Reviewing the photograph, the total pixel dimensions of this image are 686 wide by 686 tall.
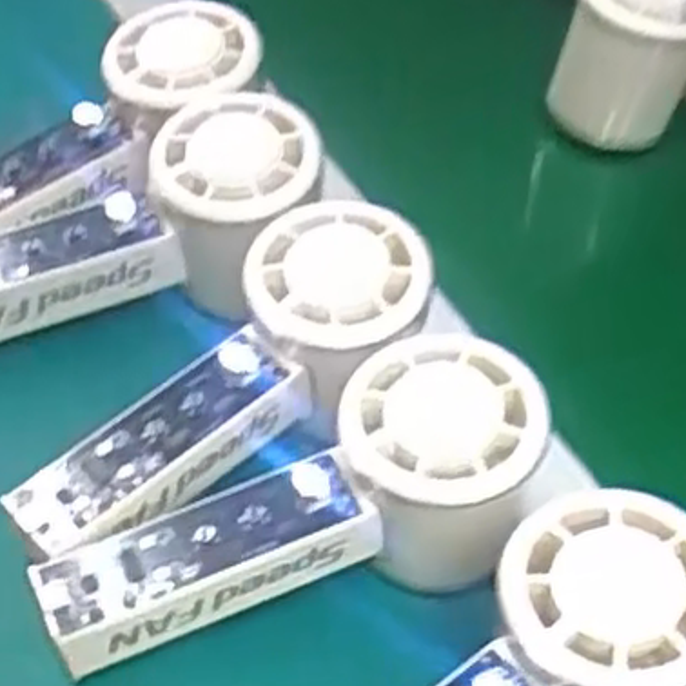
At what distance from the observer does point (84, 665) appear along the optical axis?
1.063ft

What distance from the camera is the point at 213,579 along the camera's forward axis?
0.325 meters

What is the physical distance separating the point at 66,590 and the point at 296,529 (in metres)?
0.065

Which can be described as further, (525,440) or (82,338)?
(82,338)

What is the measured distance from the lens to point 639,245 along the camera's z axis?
1.934 feet

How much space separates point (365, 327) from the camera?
0.357 meters

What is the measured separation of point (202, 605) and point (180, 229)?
13.2cm

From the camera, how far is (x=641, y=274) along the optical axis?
599 mm

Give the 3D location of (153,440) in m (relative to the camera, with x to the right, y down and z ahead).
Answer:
(-0.056, 0.028, 0.352)

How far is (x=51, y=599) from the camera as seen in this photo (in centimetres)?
31.8

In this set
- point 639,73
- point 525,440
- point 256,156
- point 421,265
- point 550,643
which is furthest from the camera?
point 639,73

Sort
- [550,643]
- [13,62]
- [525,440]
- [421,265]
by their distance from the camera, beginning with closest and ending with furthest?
[550,643] < [525,440] < [421,265] < [13,62]

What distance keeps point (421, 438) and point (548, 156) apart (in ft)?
0.831

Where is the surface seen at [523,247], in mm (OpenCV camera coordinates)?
(84, -44, 584)

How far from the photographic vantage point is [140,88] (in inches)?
17.29

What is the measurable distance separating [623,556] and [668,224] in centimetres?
30.6

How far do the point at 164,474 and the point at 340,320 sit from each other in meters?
0.069

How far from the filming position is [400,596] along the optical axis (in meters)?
0.362

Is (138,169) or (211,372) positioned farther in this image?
(138,169)

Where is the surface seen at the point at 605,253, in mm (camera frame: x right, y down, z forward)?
(123, -41, 591)

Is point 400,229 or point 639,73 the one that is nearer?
point 400,229

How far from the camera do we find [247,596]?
1.108 feet

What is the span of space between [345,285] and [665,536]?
0.388 feet
